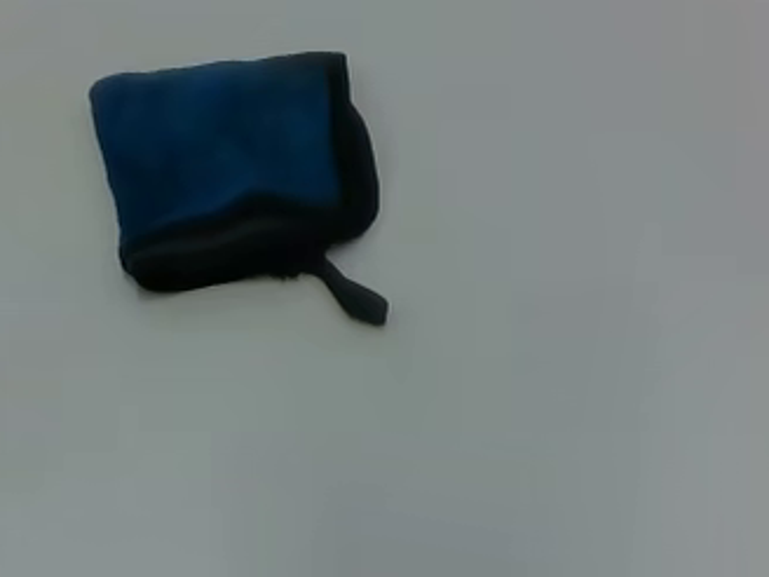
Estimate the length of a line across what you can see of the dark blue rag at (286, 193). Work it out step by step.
Actual span ~ 10.7 cm
Opposite edges: (118, 211), (377, 184)
Apparent span = sqrt((377 - 118)**2 + (211 - 184)**2) = 260 px
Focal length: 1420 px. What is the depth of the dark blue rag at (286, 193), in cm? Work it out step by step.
Depth = focal length * actual span / apparent span = 1420 * 10.7 / 260 = 58.4 cm
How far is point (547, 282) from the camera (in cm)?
56.7
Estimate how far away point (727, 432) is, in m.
0.528
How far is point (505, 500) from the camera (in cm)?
51.8
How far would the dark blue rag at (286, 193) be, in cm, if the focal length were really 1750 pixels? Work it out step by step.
Depth = focal length * actual span / apparent span = 1750 * 10.7 / 260 = 72.0 cm
